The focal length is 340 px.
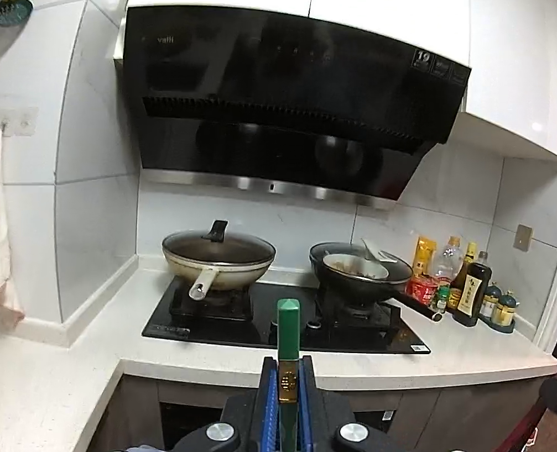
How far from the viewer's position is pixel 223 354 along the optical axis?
715mm

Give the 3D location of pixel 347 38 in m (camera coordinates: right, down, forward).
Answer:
(0.161, -0.463, 0.730)

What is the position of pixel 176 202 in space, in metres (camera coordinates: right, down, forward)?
(-0.362, -0.090, 1.172)

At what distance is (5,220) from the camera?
54.8 cm

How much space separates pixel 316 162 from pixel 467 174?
687mm

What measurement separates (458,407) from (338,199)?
2.554 feet

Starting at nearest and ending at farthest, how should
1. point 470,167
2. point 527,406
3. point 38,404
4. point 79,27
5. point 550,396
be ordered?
1. point 550,396
2. point 38,404
3. point 79,27
4. point 527,406
5. point 470,167

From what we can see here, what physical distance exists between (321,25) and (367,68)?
0.159 meters

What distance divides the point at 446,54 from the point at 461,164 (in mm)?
609

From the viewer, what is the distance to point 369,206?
3.884 ft

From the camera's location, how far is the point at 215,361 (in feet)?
2.242

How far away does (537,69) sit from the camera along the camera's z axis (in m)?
0.792

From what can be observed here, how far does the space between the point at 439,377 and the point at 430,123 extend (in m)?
0.674

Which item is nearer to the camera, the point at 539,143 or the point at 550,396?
the point at 550,396

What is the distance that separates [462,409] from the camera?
0.766 m

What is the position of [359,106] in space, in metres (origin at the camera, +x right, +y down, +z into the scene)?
(0.205, -0.317, 0.834)

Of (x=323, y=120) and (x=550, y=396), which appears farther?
(x=323, y=120)

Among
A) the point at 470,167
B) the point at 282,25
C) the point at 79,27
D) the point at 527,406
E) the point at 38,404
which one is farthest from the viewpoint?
the point at 470,167

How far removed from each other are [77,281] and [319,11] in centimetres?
86.6

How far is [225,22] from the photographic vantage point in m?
0.704

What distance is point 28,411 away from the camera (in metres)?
0.400

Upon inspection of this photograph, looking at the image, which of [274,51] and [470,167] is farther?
[470,167]

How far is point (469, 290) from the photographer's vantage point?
1037 mm
